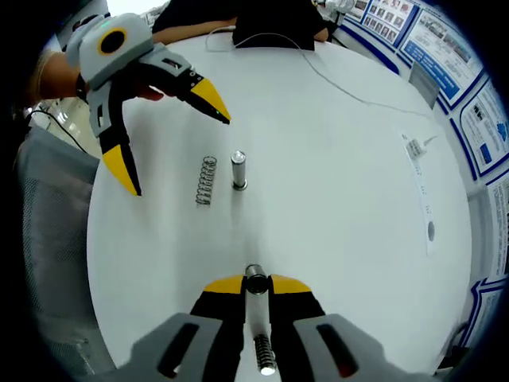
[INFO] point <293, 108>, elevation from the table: 0.0 cm
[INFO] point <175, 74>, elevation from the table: 9.5 cm
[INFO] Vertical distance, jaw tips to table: 3.4 cm
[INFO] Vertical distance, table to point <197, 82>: 8.6 cm
